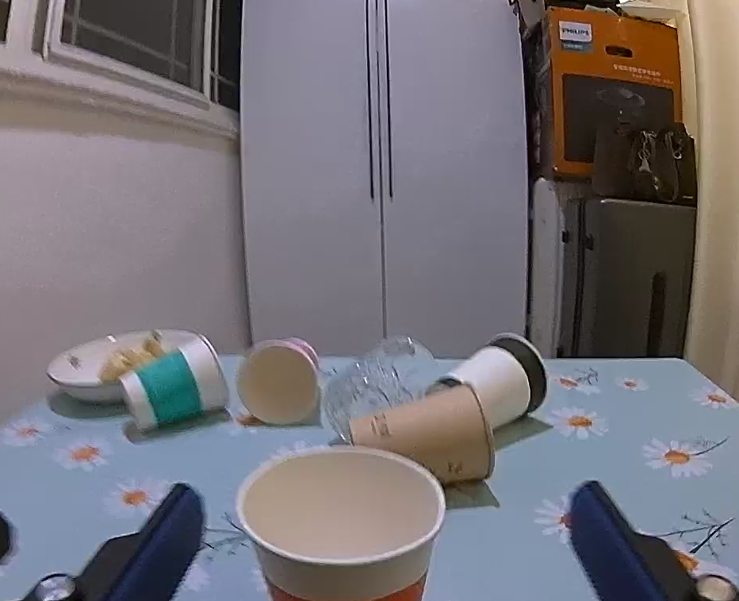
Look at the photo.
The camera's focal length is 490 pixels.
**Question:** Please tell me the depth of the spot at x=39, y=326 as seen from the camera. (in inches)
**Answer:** ~30.6 in

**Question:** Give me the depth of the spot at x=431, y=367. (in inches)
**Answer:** ~16.3 in

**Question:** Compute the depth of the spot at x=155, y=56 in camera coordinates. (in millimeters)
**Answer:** ~1199 mm

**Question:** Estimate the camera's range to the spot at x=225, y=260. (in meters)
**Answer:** ~1.645 m

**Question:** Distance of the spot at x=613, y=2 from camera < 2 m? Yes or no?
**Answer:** yes

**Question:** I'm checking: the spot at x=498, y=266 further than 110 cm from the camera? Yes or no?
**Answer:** yes

